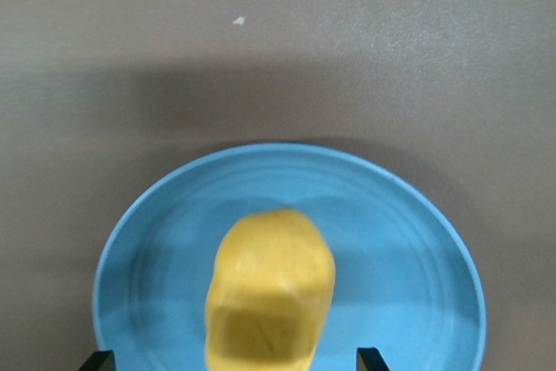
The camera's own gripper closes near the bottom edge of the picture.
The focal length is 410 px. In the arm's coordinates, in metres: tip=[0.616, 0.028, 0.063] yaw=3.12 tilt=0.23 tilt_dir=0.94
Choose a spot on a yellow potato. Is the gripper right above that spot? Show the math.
Yellow potato: at (272, 289)
Going straight down, the gripper lands at: (242, 338)
Error right in the image ≈ 0.012 m
Error up in the image ≈ 0.025 m
Image right, in the arm's axes = (cos(yaw), sin(yaw)) = (cos(3.12), sin(3.12)) = (-1.000, 0.022)
Image up, in the arm's axes = (-sin(yaw), cos(yaw)) = (-0.022, -1.000)
Move = error right × image right + error up × image up = 0.012 × (-1.000, 0.022) + 0.025 × (-0.022, -1.000) = (-0.013, -0.025) m
Goal = tip + move = (0.616, 0.028) + (-0.013, -0.025) = (0.603, 0.003) m
Length of the move = √((-0.013)² + (-0.025)²) = 0.028 m
Lined up (within 0.02 m)? 0.028 ≥ 0.02, so no
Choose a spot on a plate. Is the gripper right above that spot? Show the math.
Plate: at (407, 301)
Going straight down, the gripper lands at: (242, 338)
Error right in the image ≈ 0.079 m
Error up in the image ≈ -0.002 m
Image right, in the arm's axes = (cos(yaw), sin(yaw)) = (cos(3.12), sin(3.12)) = (-1.000, 0.022)
Image up, in the arm's axes = (-sin(yaw), cos(yaw)) = (-0.022, -1.000)
Move = error right × image right + error up × image up = 0.079 × (-1.000, 0.022) + (-0.002) × (-0.022, -1.000) = (-0.079, 0.004) m
Goal = tip + move = (0.616, 0.028) + (-0.079, 0.004) = (0.537, 0.032) m
Length of the move = √((-0.079)² + 0.004²) = 0.079 m
Lined up (within 0.02 m)? 0.079 ≥ 0.02, so no
